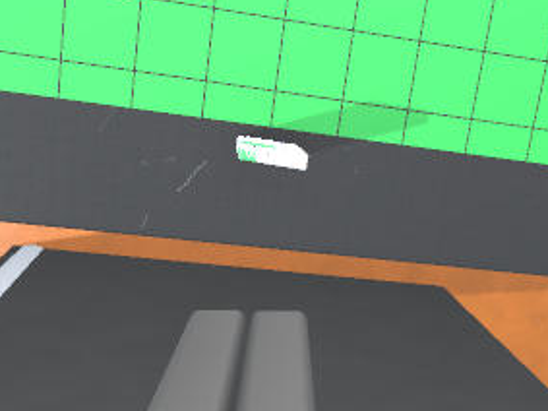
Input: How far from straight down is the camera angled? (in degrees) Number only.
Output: 12
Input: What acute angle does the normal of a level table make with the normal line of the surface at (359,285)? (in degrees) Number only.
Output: 89
